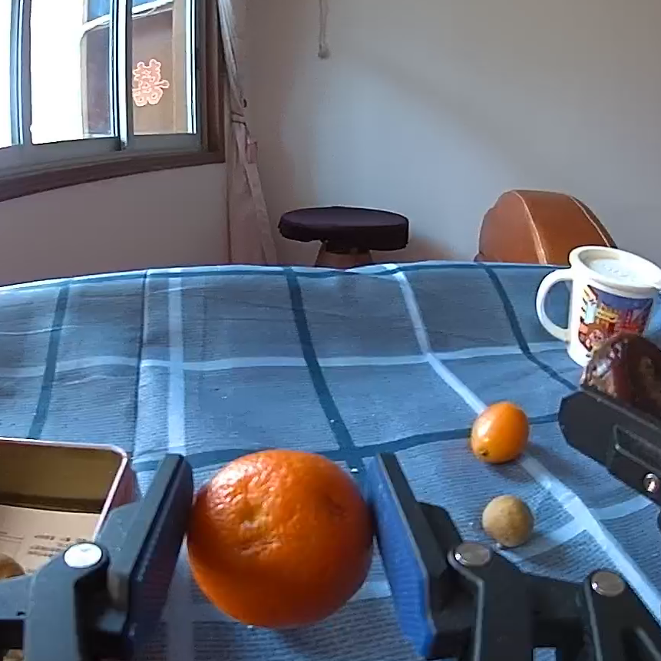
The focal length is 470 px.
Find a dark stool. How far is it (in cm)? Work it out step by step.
Position in the image: (341, 226)
Edges: (279, 232), (407, 242)
Span in the image = √((407 - 279)² + (242 - 232)²) = 128 px
Physical span ≈ 58.3 cm
Depth = focal length · physical span / span in the image = 470 · 58.3 / 128 = 214.1 cm
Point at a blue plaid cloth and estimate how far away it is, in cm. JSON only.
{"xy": [260, 358], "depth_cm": 36.2}
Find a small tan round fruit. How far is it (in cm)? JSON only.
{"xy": [507, 520], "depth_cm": 19.4}
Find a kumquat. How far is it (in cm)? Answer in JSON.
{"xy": [499, 430], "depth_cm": 25.1}
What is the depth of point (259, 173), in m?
2.537
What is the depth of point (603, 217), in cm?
199.1
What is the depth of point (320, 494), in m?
0.103
